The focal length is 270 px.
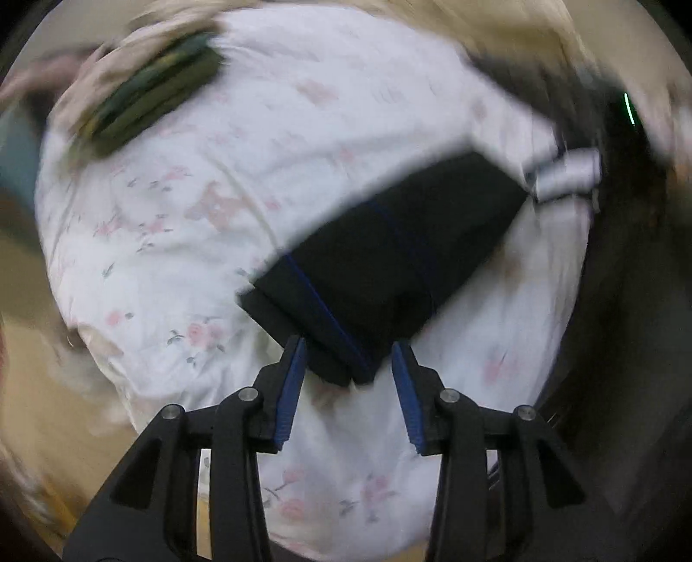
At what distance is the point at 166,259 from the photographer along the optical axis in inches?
8.69

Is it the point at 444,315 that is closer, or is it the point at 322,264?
the point at 322,264

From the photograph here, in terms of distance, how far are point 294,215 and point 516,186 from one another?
23.1 centimetres

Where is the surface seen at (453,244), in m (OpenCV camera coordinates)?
(0.086, -0.028, 0.201)

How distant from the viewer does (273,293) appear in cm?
18.7

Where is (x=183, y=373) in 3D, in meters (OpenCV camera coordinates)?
(-0.138, 0.079, 0.186)

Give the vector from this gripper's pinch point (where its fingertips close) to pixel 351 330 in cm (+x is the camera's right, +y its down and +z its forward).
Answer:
(0.4, -0.2, 4.5)

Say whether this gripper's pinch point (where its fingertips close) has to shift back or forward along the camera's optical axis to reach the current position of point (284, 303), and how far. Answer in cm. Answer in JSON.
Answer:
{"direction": "forward", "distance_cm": 5.3}

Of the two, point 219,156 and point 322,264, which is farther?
point 219,156

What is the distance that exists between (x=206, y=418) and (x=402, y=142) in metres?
0.341

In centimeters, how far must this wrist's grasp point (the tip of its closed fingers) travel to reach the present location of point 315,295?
6.1

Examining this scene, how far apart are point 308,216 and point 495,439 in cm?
23.4

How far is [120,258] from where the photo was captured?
0.695 ft

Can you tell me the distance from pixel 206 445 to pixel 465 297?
0.238 meters

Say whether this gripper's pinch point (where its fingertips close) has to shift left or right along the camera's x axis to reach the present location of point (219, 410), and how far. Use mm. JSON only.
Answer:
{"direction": "left", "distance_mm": 38}

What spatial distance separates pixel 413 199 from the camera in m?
0.215

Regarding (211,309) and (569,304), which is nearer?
(211,309)

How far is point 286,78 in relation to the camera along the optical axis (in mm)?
332

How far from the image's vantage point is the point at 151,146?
26.8cm

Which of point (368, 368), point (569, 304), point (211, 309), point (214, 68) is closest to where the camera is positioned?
point (368, 368)

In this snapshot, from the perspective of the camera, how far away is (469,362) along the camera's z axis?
216mm

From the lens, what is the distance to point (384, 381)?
0.678ft

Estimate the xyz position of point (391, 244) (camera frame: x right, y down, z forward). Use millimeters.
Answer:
(34, -27, 198)

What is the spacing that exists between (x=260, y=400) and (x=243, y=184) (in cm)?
24.4

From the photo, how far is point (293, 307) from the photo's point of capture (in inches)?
7.17

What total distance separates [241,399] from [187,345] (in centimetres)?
16.1

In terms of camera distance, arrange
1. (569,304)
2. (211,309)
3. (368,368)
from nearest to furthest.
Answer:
(368,368)
(211,309)
(569,304)
